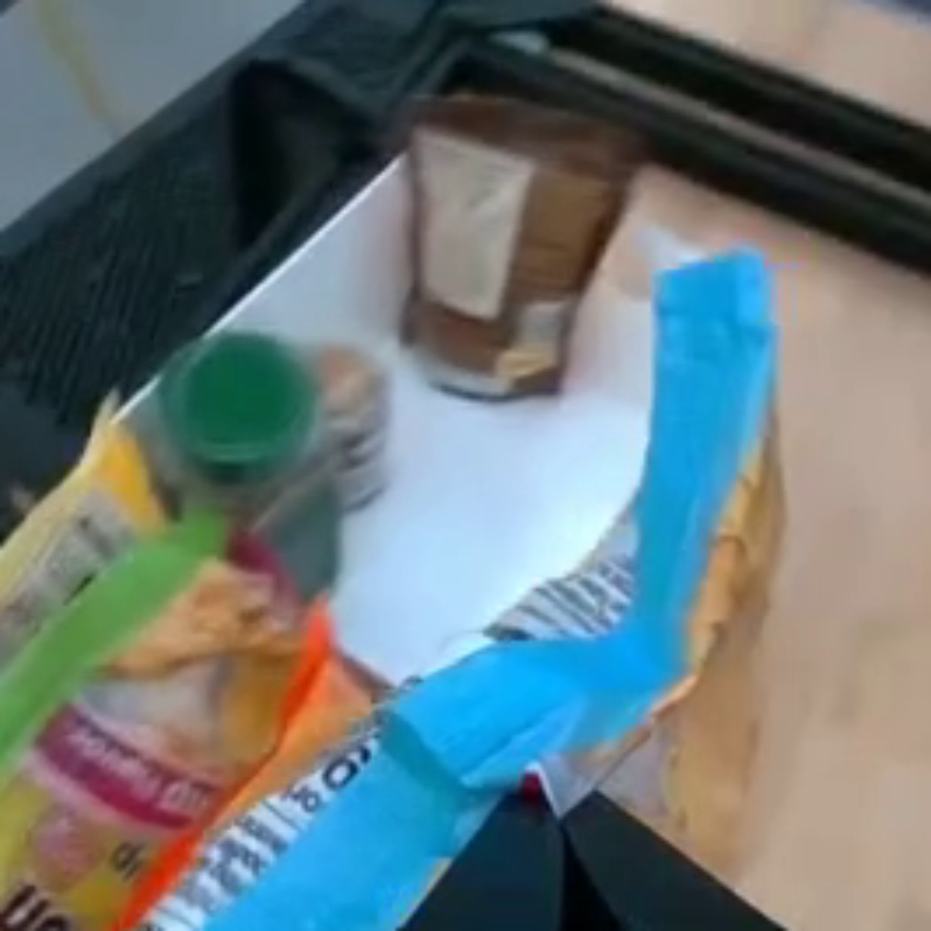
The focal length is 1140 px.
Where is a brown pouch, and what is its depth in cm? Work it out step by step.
Position in the image: (516, 232)
Edges: (410, 226), (593, 272)
Span in the image = √((593 - 410)² + (272 - 226)²) = 189 px
Physical span ≈ 6.6 cm
Depth = focal length × physical span / span in the image = 1140 × 6.6 / 189 = 39.8 cm
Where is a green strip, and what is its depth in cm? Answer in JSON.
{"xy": [26, 705], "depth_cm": 24.5}
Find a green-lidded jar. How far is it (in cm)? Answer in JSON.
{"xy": [236, 407], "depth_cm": 30.5}
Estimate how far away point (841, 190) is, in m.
0.508
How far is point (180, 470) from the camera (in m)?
0.298
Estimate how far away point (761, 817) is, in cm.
38.2
